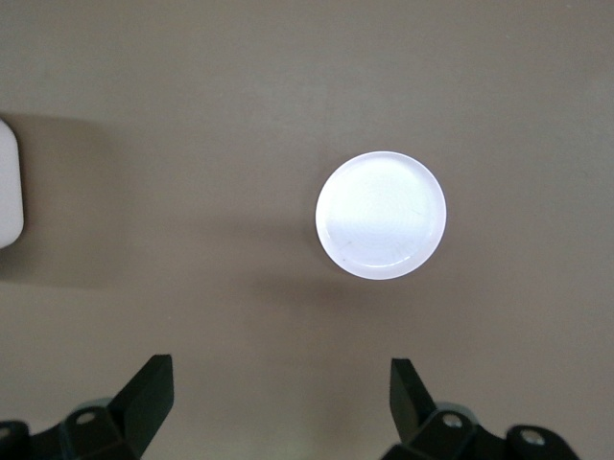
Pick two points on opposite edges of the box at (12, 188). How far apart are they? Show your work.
Actual size ≈ 16.3 cm
Opposite edges: (12, 130), (12, 243)
Size in pixels = 243 - 130 = 113 px
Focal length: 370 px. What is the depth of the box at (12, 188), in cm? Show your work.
Depth = focal length × actual size / size in pixels = 370 × 16.3 / 113 = 53.4 cm
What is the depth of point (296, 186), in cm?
54.3
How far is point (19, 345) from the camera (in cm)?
60.2
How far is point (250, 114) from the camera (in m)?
0.525
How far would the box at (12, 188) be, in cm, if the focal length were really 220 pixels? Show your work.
Depth = focal length × actual size / size in pixels = 220 × 16.3 / 113 = 31.7 cm
